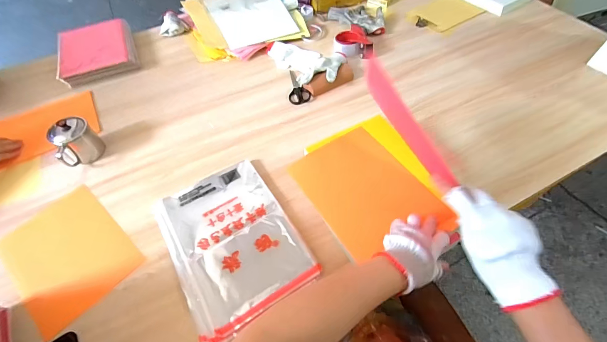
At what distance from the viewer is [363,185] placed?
62.6 centimetres

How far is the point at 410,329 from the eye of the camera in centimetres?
112.8

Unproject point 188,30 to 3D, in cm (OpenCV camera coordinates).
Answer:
(-43.6, -53.0, 114.1)

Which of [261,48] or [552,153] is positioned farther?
[261,48]

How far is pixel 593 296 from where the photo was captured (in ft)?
4.53

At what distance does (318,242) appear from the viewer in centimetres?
63.5

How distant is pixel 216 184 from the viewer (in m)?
0.72

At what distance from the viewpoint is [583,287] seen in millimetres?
1407

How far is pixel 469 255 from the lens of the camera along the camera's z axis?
37.3 cm

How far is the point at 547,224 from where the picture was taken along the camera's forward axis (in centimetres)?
153.6

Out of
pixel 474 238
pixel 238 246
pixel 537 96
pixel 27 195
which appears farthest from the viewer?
pixel 537 96

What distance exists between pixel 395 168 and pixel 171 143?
596 millimetres

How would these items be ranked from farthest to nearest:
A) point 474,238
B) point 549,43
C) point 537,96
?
point 549,43
point 537,96
point 474,238

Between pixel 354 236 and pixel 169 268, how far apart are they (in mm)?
385

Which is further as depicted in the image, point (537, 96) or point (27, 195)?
point (537, 96)

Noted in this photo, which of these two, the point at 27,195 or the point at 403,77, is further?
the point at 403,77

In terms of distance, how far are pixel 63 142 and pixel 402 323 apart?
1.24 m

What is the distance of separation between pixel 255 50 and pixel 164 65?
31.8 centimetres

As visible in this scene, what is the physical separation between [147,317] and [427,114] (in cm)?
84.0

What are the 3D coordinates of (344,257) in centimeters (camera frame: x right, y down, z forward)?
(8.2, 17.4, 60.9)

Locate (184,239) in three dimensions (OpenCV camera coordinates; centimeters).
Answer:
(-25.1, 14.5, 63.6)

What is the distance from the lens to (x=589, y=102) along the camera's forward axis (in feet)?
2.90

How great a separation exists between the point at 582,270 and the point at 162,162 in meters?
1.84
